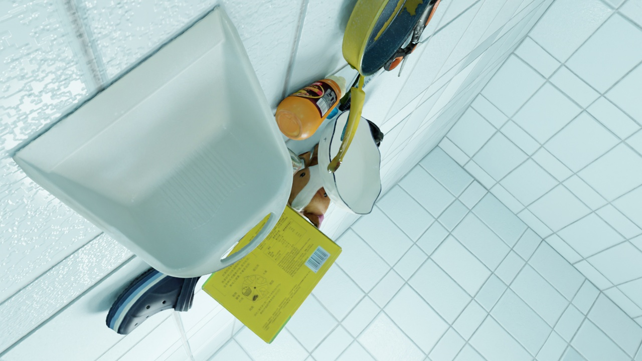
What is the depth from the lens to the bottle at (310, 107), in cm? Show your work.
Edge pixels: (342, 76), (289, 138)
True size across the view ≈ 12.5 cm
Apparent size = √((342 − 289)² + (138 − 76)²) = 82 px
Focal length ≈ 460 px
Distance from the camera = focal length × true size ÷ apparent size = 460 × 12.5 ÷ 82 = 70.1 cm
